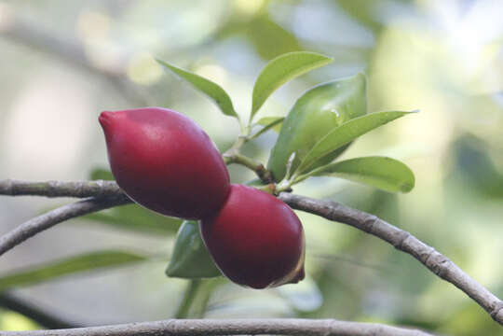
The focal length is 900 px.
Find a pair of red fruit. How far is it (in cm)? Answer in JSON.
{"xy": [204, 195], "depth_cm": 31.6}
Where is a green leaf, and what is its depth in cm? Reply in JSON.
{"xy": [346, 136], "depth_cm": 33.8}
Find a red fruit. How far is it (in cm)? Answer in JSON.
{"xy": [165, 161], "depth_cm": 30.9}
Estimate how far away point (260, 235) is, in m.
0.32
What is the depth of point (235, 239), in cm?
31.8
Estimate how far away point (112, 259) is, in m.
0.46
